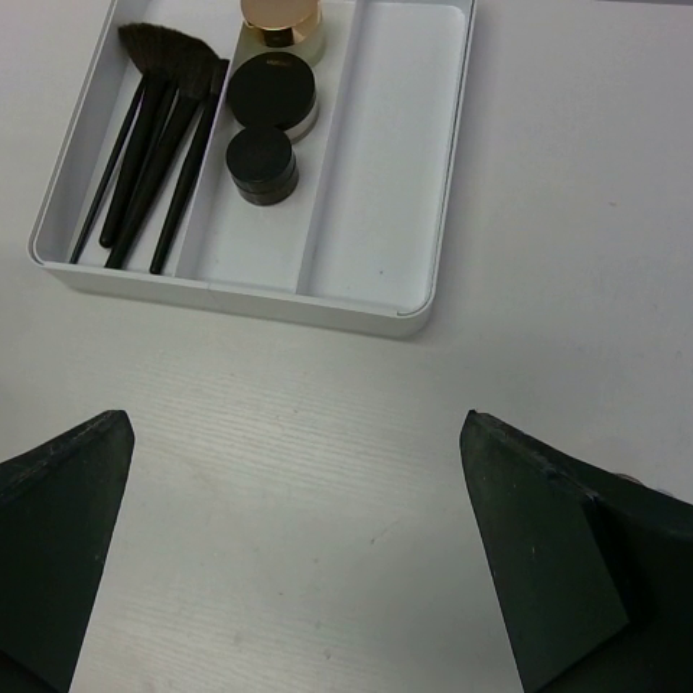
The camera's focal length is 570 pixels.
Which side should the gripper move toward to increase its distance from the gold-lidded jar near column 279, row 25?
right
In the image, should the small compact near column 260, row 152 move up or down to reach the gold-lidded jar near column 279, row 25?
up
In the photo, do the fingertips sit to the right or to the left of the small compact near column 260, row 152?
right
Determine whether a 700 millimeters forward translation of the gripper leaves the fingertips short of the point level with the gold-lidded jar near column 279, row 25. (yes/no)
no
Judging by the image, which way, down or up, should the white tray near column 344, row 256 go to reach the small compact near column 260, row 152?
up
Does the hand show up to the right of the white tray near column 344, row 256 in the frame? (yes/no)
no
